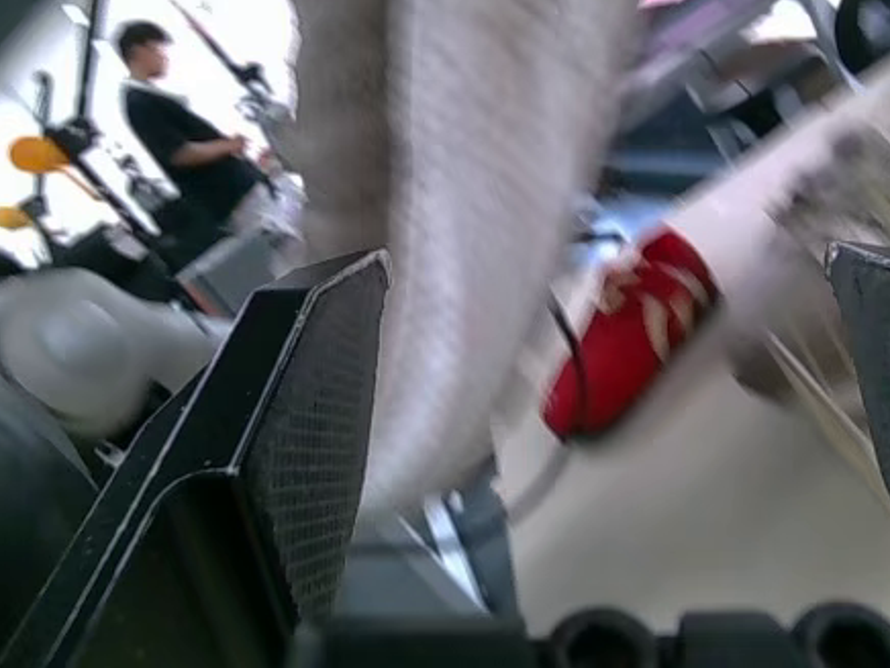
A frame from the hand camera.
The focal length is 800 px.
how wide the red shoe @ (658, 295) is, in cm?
Approximately 5.7 centimeters
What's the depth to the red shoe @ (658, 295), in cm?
Approximately 53.1 centimeters
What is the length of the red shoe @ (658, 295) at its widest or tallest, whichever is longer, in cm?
Approximately 16.0 centimeters
